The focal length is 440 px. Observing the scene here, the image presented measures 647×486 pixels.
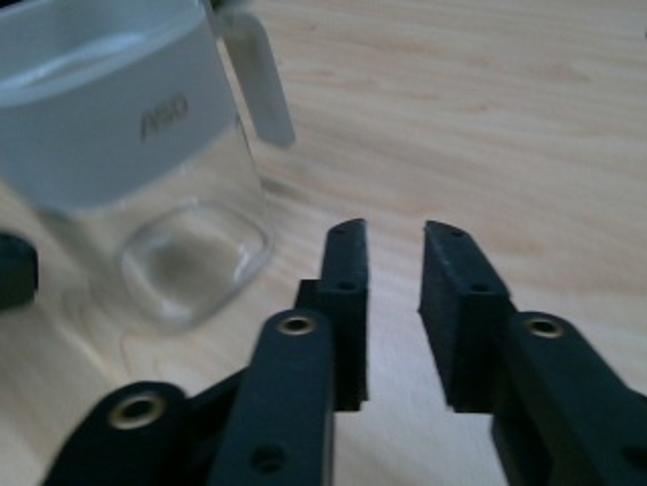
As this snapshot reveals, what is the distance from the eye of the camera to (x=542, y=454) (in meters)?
0.059

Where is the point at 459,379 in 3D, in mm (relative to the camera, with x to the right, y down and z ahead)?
(25, 25, 79)

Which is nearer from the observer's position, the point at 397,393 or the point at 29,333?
the point at 397,393

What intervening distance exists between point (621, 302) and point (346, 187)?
13.9 cm

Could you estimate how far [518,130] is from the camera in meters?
0.251

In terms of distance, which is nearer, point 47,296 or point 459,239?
point 459,239

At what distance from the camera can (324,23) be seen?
0.398 metres

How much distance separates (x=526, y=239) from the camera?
195 mm

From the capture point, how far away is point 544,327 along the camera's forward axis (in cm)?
7.1

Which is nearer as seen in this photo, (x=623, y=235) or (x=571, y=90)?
(x=623, y=235)

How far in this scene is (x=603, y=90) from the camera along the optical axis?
0.883 feet

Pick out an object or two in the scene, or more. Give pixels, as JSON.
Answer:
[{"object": "jar", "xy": [102, 130]}]

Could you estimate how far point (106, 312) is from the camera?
0.664 feet

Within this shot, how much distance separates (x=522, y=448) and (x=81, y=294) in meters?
0.204

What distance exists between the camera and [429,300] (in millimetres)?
96

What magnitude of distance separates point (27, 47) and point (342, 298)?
164mm

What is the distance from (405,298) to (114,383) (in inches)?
4.72

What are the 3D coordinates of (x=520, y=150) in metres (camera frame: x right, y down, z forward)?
(0.111, -0.052, 0.239)
